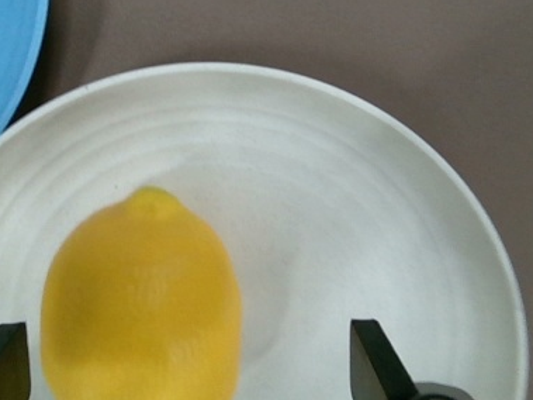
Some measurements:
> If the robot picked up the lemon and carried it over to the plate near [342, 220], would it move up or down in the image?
up
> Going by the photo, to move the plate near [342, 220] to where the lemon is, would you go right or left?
left
